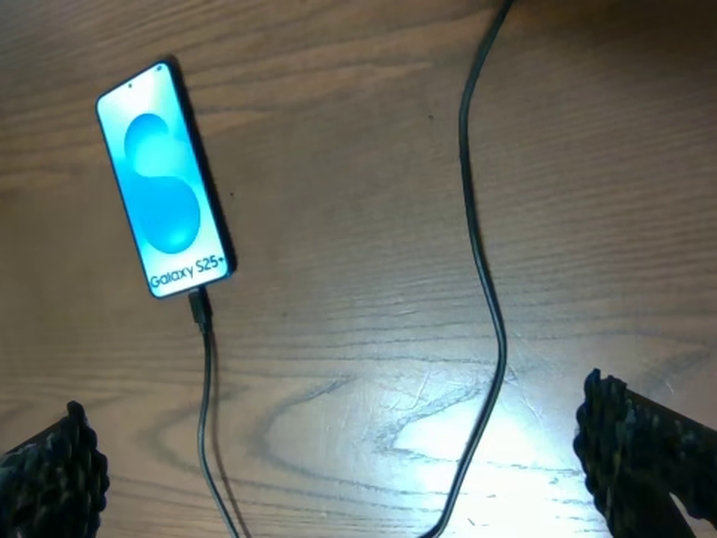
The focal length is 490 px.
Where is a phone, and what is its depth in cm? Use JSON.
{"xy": [145, 114], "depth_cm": 34.1}
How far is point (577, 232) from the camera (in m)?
0.259
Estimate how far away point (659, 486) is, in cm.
6.8
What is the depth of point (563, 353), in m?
0.268
